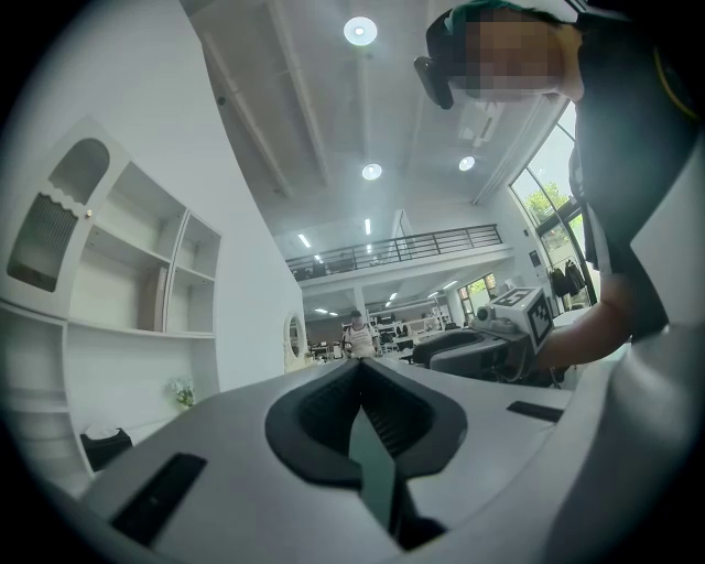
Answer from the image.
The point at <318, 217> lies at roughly 637.0 centimetres from the camera.
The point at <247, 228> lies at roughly 162.3 centimetres from the camera.
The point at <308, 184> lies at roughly 575.3 centimetres from the camera.
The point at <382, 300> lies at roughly 631.1 centimetres from the camera.
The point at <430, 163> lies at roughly 528.9 centimetres from the camera.
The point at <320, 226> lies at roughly 643.1 centimetres from the camera.
